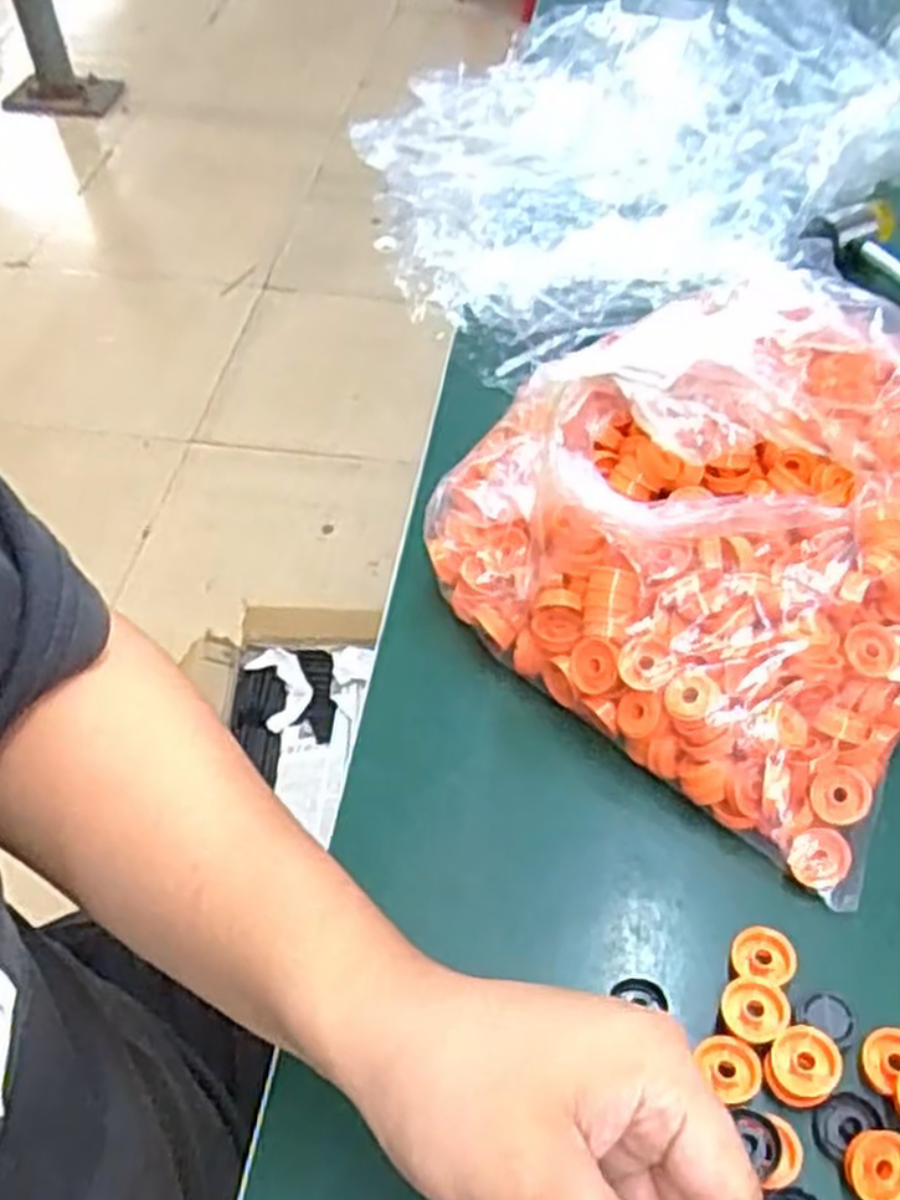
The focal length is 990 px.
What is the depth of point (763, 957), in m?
0.41
